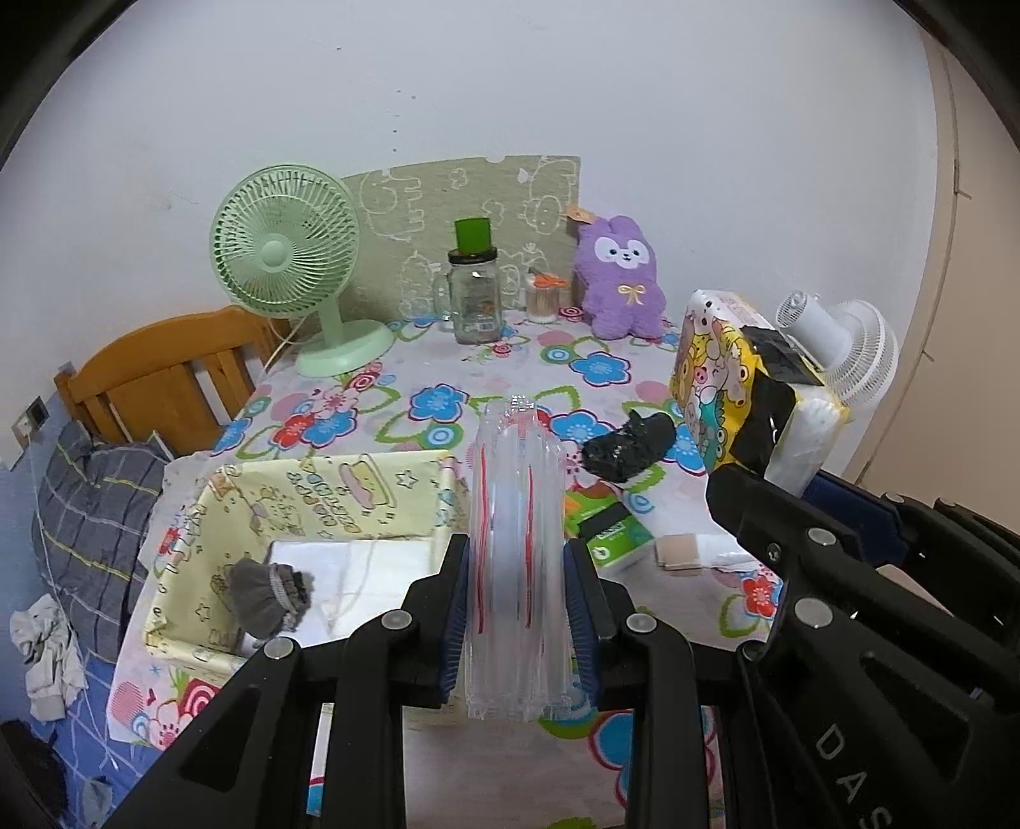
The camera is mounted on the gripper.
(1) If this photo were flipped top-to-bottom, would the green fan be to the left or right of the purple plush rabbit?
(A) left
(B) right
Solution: A
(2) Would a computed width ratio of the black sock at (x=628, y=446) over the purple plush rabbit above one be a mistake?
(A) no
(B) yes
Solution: B
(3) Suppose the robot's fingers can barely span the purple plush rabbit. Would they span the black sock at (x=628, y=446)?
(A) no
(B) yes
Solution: B
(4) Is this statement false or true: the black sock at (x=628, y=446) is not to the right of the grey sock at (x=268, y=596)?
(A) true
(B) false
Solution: B
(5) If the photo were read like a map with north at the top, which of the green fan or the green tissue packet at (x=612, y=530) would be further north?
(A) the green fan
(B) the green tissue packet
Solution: A
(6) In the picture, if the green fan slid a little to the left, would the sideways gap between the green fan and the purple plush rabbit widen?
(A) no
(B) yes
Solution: B
